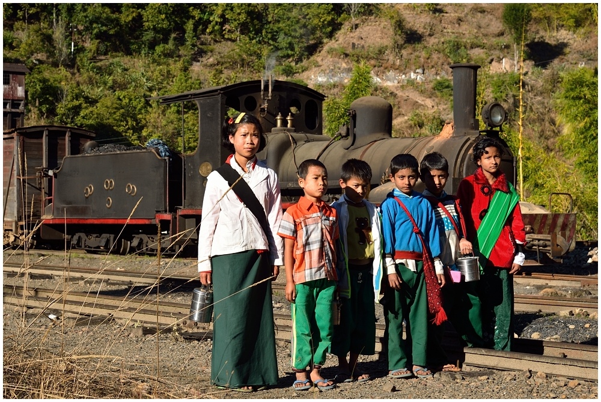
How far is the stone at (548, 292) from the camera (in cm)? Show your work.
Endpoints: (538, 293), (558, 293)
True span ≈ 22.6 cm
Apparent span = 558 - 538 = 20 px
Focal length ≈ 720 px
Distance = focal length · true span / apparent span = 720 · 22.6 / 20 = 813.6 cm
